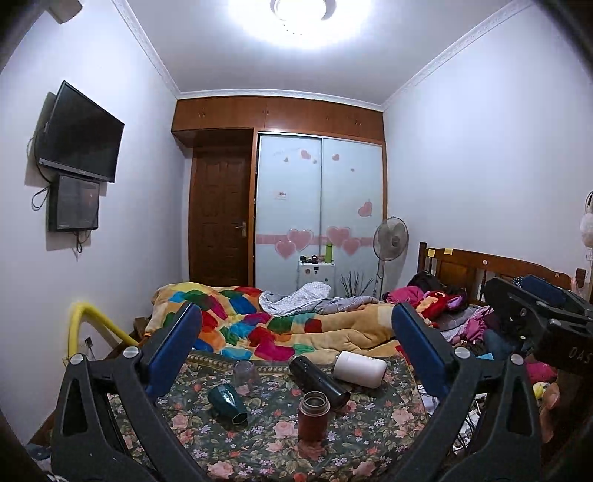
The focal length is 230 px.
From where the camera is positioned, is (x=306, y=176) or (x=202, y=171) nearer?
(x=306, y=176)

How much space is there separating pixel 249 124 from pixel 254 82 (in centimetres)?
48.5

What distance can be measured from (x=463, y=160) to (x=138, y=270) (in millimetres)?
2724

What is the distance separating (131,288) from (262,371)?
1.553 meters

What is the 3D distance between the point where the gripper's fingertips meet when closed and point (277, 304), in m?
1.164

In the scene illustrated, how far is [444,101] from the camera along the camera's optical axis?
1.298 m

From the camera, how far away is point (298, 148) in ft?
7.682

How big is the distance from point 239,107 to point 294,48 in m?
0.994

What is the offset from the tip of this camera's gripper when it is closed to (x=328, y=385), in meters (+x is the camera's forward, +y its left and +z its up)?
(0.314, -0.073, -0.303)

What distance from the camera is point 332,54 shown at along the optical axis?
57.86 inches

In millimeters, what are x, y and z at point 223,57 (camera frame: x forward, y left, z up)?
(1483, 662, 1626)

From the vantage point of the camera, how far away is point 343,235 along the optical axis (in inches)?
96.32

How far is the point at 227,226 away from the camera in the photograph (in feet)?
9.386

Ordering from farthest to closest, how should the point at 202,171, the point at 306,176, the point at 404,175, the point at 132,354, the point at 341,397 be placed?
the point at 202,171, the point at 306,176, the point at 404,175, the point at 341,397, the point at 132,354

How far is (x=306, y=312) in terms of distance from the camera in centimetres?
109.1

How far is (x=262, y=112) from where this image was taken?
222.0cm

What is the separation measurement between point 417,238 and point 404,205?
39.9cm

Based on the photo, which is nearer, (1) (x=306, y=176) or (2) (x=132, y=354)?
(2) (x=132, y=354)

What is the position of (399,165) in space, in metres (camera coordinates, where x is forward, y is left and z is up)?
(2.169, -1.088, 0.786)

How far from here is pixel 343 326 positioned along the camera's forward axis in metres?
0.947

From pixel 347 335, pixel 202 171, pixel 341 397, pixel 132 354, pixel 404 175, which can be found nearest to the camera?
pixel 132 354

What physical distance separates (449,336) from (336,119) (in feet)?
7.809

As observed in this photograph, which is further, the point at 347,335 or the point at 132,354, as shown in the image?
the point at 347,335

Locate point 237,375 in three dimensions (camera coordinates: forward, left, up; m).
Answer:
(0.467, 0.143, -0.328)

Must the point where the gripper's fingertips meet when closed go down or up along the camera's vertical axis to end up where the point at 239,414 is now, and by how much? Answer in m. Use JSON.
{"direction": "down", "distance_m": 0.330}

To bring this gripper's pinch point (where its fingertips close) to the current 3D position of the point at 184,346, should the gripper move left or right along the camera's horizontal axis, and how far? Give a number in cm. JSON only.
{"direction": "left", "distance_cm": 5.5}

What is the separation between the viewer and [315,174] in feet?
7.806
